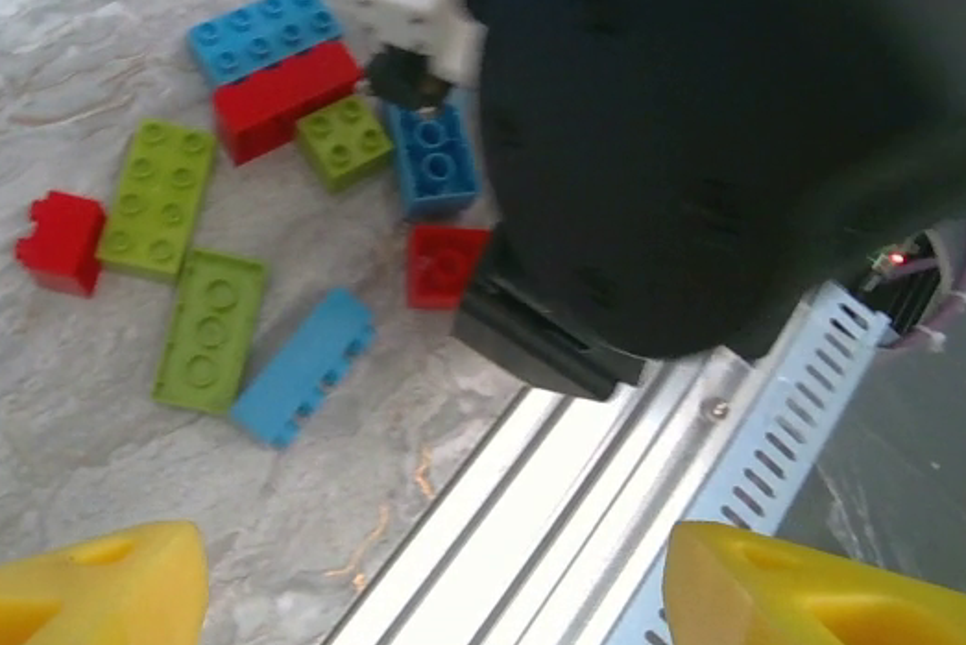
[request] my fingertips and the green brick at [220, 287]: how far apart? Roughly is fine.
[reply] My estimate: 0.22 meters.
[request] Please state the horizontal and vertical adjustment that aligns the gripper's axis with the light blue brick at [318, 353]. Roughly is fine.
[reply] Shift 0.04 meters left and 0.07 meters down.
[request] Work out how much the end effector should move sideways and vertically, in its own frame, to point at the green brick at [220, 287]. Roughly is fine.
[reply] It's 0.09 meters left and 0.05 meters down in the gripper's frame.
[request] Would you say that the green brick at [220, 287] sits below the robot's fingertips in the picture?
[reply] No.
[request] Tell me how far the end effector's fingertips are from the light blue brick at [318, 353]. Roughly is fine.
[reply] 0.19 meters away.
